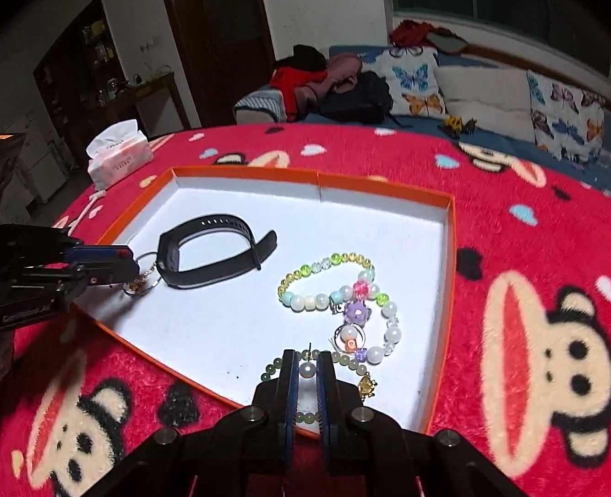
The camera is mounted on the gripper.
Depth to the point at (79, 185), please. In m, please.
2.74 meters
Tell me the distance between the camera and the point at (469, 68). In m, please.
1.14 meters
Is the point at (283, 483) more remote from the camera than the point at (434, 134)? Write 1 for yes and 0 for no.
0
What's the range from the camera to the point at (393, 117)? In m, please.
1.22 meters
